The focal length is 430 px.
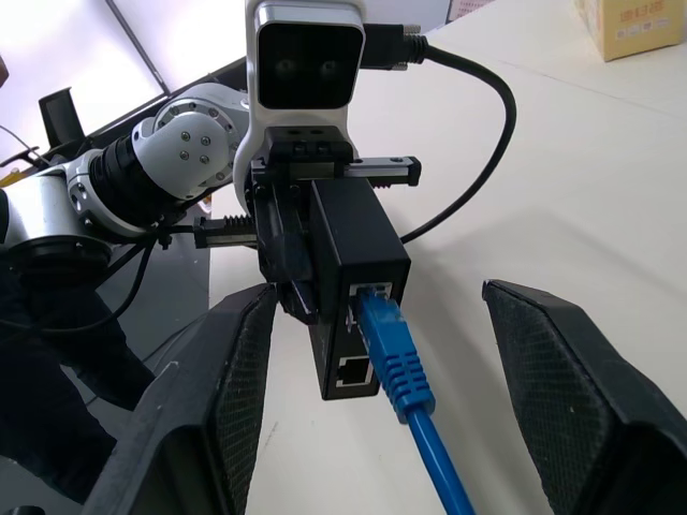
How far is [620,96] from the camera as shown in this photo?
13.80 inches

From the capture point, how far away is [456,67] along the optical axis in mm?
183

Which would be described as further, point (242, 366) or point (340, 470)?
point (340, 470)

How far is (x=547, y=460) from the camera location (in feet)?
0.238

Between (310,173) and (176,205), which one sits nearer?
(310,173)

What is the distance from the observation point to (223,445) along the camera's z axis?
61 mm

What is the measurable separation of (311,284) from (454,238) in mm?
181

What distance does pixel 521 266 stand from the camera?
0.840 ft

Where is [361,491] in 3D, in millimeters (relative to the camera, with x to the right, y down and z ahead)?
(11, 108, 194)

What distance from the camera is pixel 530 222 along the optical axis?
278 mm

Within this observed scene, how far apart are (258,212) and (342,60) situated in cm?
6.5

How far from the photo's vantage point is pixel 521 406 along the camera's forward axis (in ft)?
0.274

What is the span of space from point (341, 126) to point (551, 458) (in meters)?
0.148

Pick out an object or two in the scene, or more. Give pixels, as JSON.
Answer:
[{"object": "blue cable", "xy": [403, 370]}]

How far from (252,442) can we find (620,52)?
47.9 centimetres

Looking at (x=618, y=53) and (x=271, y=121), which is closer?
(x=271, y=121)

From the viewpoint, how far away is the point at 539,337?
7.6 cm

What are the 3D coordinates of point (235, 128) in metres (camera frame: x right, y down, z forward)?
(-0.062, -0.078, 0.256)
